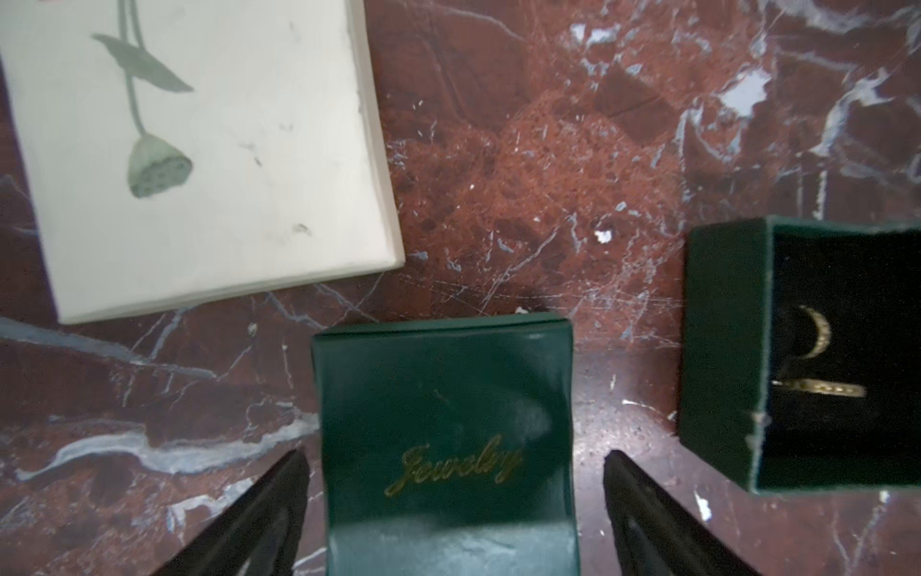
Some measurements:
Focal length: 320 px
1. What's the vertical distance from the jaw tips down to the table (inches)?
approximately 1.2 inches
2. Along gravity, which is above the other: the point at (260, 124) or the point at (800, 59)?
the point at (260, 124)
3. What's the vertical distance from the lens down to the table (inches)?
approximately 4.9 inches
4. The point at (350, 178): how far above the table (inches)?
approximately 1.5 inches
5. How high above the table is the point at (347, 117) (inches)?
approximately 1.5 inches
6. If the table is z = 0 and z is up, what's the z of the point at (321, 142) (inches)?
approximately 1.5 inches
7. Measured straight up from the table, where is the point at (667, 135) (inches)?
approximately 0.0 inches
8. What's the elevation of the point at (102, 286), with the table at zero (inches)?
approximately 1.5 inches
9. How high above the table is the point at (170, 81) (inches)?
approximately 1.5 inches
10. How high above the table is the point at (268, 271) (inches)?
approximately 1.5 inches
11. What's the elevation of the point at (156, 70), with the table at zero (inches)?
approximately 1.5 inches
